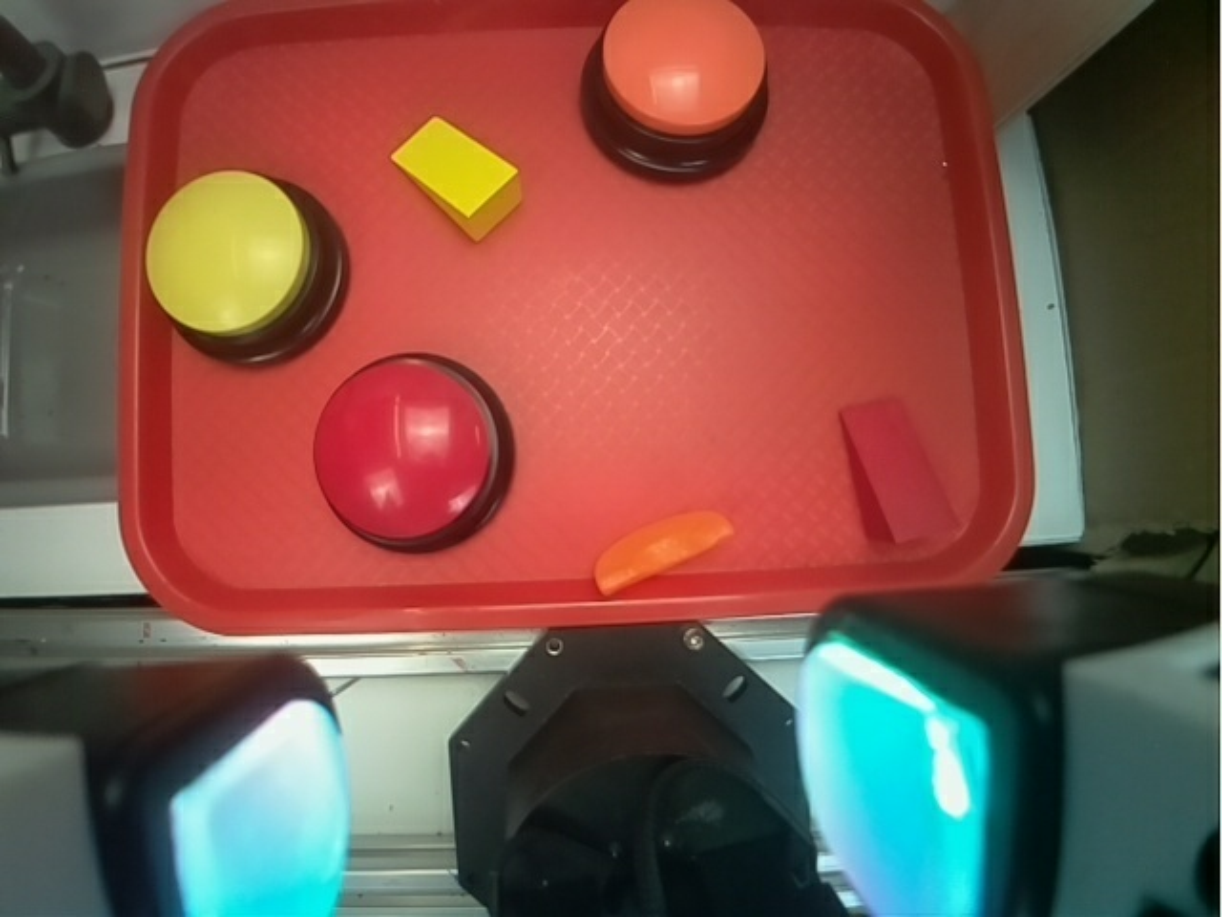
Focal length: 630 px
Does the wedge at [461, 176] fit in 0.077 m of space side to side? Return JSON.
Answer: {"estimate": true}
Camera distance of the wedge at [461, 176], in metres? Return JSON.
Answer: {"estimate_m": 0.285}
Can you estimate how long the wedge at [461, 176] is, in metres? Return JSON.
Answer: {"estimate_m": 0.059}
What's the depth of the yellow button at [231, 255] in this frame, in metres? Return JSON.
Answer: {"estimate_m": 0.265}
